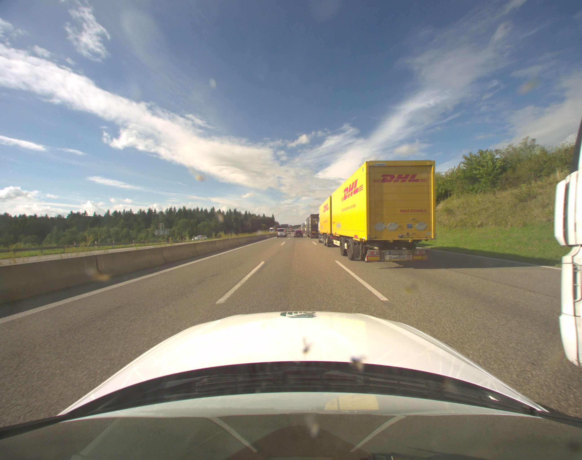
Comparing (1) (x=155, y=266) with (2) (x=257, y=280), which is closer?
(2) (x=257, y=280)

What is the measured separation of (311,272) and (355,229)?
3045 mm

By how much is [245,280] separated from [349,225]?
6.08 meters

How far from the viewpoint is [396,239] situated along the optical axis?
800cm

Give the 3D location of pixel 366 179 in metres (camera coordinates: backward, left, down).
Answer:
(-7.99, -2.61, -1.80)

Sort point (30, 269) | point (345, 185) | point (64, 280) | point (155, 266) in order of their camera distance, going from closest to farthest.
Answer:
point (30, 269) < point (64, 280) < point (155, 266) < point (345, 185)

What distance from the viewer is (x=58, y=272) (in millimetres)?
6096

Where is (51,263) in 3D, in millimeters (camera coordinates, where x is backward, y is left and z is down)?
(-5968, 6686, 948)

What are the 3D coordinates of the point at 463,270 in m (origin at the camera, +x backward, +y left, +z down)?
(-7.89, -6.10, 1.48)

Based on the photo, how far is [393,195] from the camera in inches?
317

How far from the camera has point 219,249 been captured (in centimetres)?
1814

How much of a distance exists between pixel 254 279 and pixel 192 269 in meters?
3.43

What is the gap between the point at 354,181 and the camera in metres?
9.59

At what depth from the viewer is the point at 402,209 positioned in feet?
26.5

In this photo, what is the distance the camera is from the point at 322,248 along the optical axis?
1763cm

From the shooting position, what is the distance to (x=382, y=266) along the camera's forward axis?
8.76 m

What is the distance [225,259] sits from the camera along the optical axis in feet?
38.3

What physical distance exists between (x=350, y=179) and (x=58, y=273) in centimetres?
1082

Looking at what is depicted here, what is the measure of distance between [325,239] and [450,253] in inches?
397

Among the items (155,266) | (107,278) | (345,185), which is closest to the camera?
(107,278)

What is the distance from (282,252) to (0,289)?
11596 millimetres

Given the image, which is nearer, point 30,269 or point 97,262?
point 30,269

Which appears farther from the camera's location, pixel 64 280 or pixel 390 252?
pixel 390 252
